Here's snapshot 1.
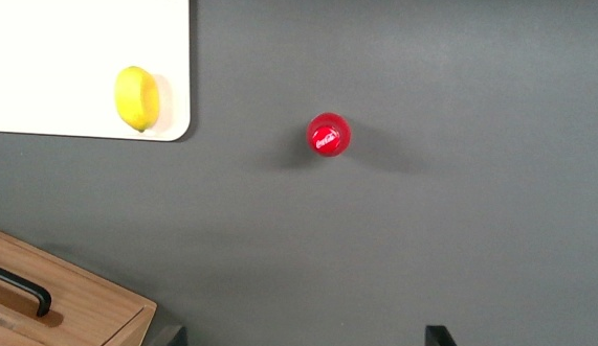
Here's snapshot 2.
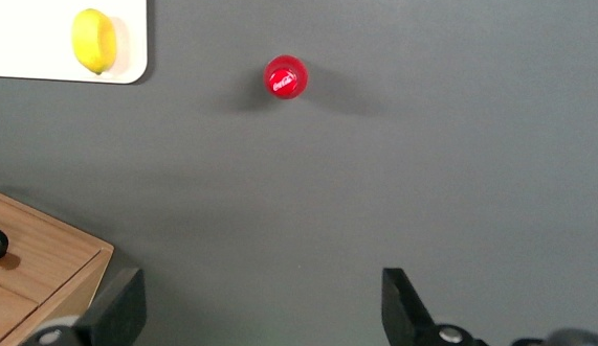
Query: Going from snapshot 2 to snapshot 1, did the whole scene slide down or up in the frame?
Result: down
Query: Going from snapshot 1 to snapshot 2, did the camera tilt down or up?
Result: down
